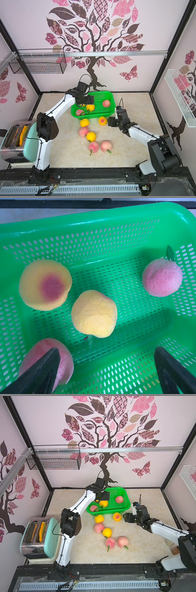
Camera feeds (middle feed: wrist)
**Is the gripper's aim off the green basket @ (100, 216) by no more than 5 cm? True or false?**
False.

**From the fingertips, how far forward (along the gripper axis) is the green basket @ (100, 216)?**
Roughly 10.8 cm.

